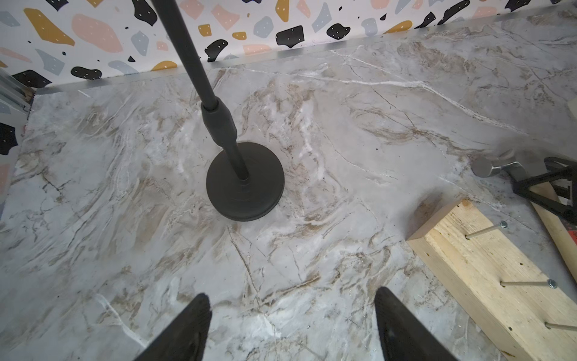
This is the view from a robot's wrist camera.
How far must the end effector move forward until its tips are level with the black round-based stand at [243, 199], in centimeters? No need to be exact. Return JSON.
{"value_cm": 18}
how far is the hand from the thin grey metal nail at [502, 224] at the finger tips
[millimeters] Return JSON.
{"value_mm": 226}
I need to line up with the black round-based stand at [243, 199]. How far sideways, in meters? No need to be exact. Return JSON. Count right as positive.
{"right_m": -0.06}
